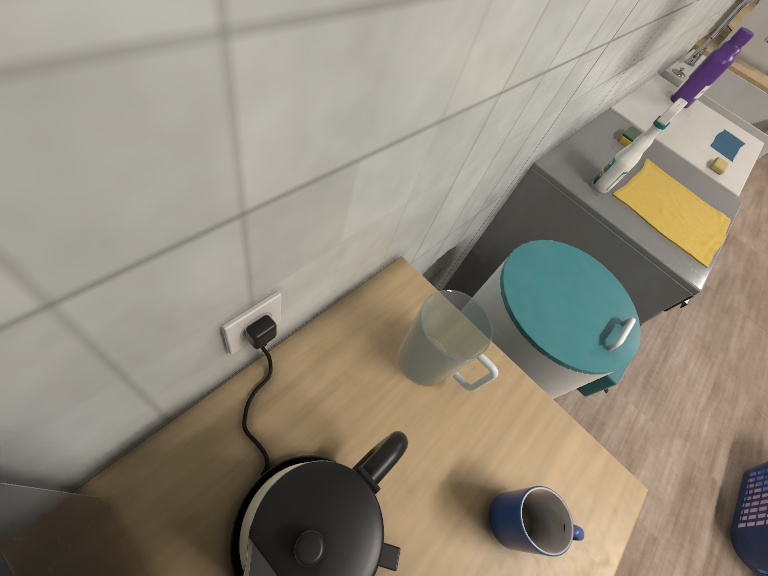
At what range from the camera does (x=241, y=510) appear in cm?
48.5

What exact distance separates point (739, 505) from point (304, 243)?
2.242 metres

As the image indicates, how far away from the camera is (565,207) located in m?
1.133

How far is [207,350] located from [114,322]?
16.7 cm

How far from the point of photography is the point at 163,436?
0.524 metres

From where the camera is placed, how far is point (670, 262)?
103.0 cm

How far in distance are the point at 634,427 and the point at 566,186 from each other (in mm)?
1285

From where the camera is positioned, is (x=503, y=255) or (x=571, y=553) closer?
(x=571, y=553)

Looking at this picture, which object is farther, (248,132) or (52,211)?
(248,132)

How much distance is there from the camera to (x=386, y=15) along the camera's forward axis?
289 mm

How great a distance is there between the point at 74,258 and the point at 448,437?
0.555 meters

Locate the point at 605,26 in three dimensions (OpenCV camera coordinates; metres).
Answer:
(0.415, -0.490, 0.702)

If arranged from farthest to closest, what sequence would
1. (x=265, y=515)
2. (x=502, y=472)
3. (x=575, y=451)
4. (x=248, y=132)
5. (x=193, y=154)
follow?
(x=575, y=451), (x=502, y=472), (x=265, y=515), (x=248, y=132), (x=193, y=154)

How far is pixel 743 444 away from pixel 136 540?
2.505 metres

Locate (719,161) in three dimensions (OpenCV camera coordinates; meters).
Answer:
(1.234, -0.465, 1.377)

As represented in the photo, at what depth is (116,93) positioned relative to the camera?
19.3cm

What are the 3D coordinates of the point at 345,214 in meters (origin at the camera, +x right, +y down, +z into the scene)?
(-0.049, -0.094, 0.481)

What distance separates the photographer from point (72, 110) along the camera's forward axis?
0.185 metres

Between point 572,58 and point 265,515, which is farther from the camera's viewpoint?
point 572,58

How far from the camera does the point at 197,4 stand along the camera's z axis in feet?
0.626

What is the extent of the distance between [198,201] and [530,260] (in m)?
0.869

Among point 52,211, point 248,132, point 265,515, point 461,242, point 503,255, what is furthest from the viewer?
point 503,255

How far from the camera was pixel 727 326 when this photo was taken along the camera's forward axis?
7.368 ft
